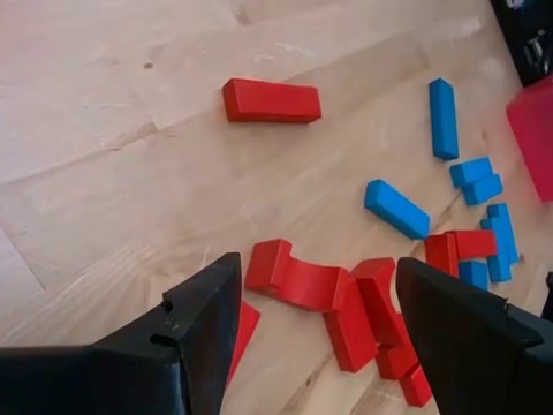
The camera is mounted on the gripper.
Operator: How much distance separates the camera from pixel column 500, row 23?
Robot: 617 mm
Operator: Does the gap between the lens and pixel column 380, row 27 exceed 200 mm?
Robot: yep
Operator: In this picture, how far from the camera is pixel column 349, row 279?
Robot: 275 mm
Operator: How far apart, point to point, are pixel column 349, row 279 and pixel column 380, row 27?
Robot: 276 mm
